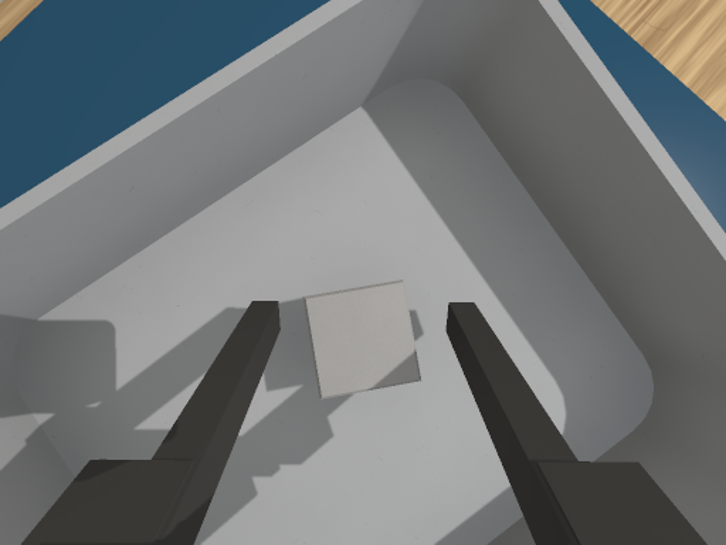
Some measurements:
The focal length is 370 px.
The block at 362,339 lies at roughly 12.7 centimeters from the camera.
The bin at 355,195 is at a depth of 16.6 centimeters.
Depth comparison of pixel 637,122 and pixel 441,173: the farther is pixel 441,173.
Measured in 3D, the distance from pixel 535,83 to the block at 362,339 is 10.6 centimeters.
